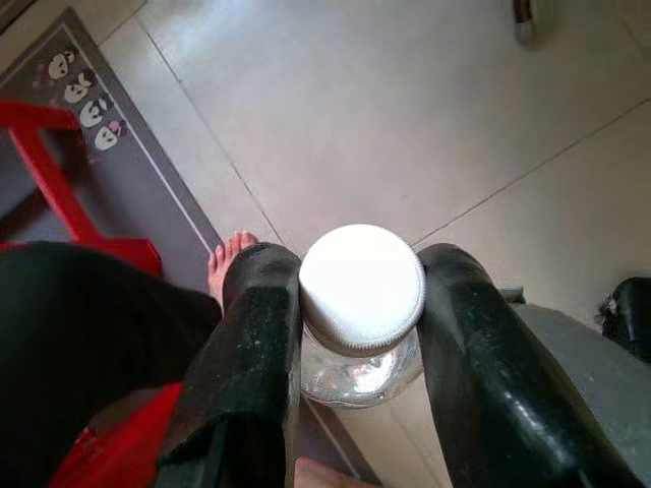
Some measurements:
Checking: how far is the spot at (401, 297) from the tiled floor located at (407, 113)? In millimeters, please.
609 millimeters
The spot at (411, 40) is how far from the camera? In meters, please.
0.635 meters
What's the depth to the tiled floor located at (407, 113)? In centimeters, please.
64.6 centimeters
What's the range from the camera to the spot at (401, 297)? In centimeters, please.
8.4 centimeters
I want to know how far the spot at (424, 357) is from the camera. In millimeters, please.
87 millimeters
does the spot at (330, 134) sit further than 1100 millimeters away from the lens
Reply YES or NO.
NO
